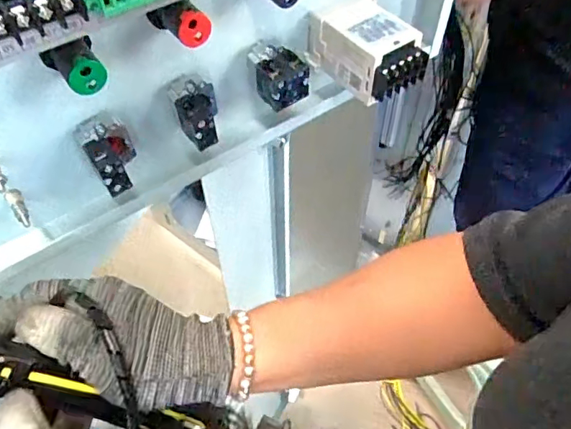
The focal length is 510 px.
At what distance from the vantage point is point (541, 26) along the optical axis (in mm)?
816

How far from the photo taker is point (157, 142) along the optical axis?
365 mm

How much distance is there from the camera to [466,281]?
1.064ft

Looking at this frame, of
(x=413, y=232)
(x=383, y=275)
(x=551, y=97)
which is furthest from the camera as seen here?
(x=413, y=232)

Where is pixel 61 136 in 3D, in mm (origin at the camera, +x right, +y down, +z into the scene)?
(-144, -50, 318)

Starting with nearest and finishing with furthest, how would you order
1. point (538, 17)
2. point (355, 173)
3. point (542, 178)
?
1. point (538, 17)
2. point (542, 178)
3. point (355, 173)

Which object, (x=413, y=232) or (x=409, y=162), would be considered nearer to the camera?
(x=409, y=162)

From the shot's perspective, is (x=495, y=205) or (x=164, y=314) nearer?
(x=164, y=314)

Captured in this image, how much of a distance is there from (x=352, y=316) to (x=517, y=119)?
2.750ft

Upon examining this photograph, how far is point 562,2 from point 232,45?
665 millimetres

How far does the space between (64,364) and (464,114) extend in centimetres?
134.7

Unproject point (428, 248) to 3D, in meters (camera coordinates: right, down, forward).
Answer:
(0.095, 0.022, 0.344)

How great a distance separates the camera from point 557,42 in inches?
33.04

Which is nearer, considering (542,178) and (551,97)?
(551,97)

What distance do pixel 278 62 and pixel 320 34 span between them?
0.054 metres

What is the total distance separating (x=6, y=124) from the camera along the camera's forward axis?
289 millimetres

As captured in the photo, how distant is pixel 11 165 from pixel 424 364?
0.954ft

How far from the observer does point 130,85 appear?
0.328 metres

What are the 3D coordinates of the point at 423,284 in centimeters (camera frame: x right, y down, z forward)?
(8.5, 4.3, 32.2)

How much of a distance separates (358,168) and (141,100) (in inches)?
43.89

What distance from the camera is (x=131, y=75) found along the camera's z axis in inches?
12.82

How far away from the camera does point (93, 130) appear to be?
0.309m

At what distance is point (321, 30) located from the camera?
377 millimetres
